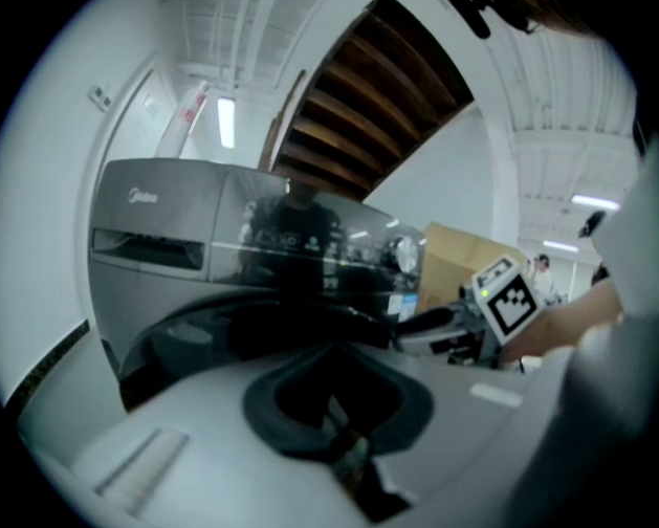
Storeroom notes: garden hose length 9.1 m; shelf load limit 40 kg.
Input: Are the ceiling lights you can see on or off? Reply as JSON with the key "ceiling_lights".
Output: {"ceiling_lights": "on"}
Input: I want to know how far the point at (404, 168) is from the camera. Use cm. Just the number.
Output: 153.7
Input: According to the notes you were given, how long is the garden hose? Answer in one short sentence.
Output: The garden hose is 9.1 m long.
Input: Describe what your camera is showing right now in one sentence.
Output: A fisheye view shows a dark grey Midea appliance in front of a wooden staircase in a white room, with a cardboard box and a gripper carrying a black-and-white marker on the right.
Input: Which sits further from the lens, the door near (236, 310) or the point at (302, 169)?
Output: point at (302, 169)
Input: How far does the point at (290, 145) lie from the point of view of this shot? Use cm. Just the number.
Output: 126.2
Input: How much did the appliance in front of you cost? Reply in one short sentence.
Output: I can't tell its price from the picture.
Input: Give me the range from the camera to the point at (457, 282). Use cm. Just the number.
Output: 58.5
